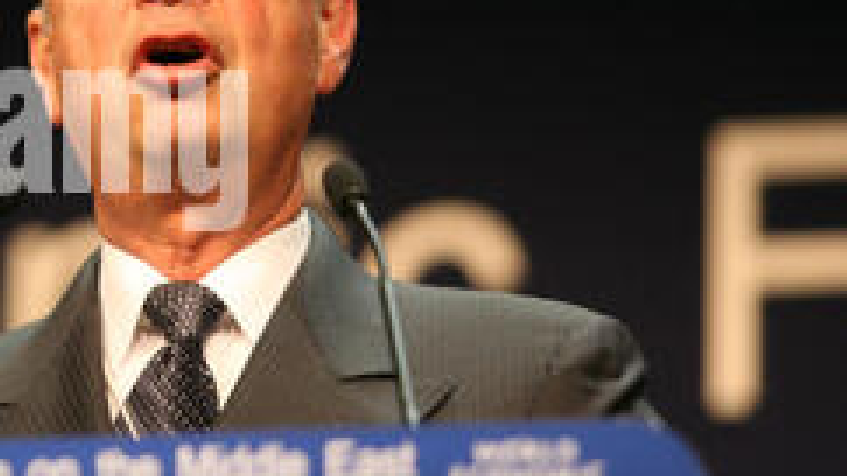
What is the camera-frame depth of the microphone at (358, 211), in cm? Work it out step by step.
Edge pixels: (330, 160), (420, 421)
Real size parallel to the image plane: about 13.1 cm
Size in the image = sqrt((420 - 330)^2 + (421 - 160)^2) = 276 px
Focal length: about 9340 px
Distance = focal length * real size / size in the image = 9340 * 13.1 / 276 = 443.3 cm
